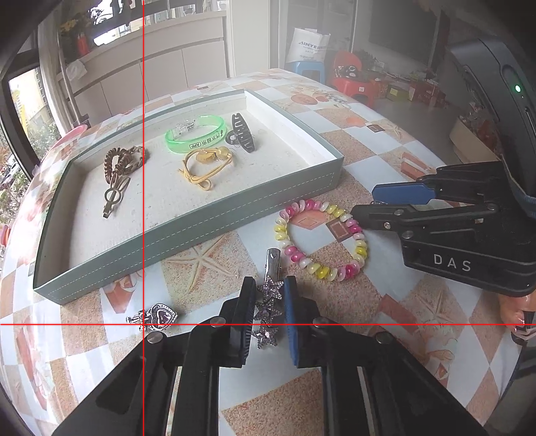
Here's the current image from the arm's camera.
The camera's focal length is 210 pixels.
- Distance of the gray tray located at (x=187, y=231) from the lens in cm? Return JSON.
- {"answer_cm": 12.9}
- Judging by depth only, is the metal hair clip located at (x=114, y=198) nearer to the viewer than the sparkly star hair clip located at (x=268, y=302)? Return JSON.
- {"answer": false}
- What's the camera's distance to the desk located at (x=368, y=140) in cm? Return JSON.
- {"answer_cm": 23.4}
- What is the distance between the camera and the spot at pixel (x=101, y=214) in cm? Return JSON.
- {"answer_cm": 15.9}
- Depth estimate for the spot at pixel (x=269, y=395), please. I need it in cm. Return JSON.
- {"answer_cm": 9.0}
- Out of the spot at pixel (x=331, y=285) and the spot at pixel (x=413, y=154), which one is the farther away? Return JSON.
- {"answer": "spot at pixel (x=413, y=154)"}
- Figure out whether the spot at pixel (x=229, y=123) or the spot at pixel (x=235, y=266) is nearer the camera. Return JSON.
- {"answer": "spot at pixel (x=235, y=266)"}
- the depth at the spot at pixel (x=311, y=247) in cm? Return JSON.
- {"answer_cm": 14.6}
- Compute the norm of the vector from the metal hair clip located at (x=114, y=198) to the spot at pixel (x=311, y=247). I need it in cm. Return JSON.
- {"answer_cm": 19.4}
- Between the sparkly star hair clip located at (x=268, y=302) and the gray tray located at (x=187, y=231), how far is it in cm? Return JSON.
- {"answer_cm": 6.9}
